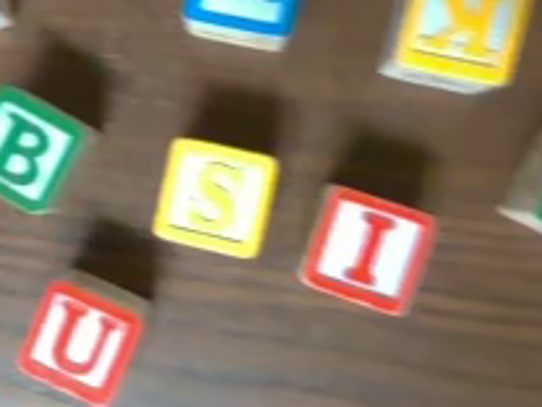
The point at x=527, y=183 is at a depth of 26.7 centimetres.
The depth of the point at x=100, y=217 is 27.6 centimetres.
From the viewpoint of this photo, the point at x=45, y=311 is 24.6 centimetres away.
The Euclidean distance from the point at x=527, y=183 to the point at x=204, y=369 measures 11.2 centimetres.
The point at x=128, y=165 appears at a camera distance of 27.6 centimetres.
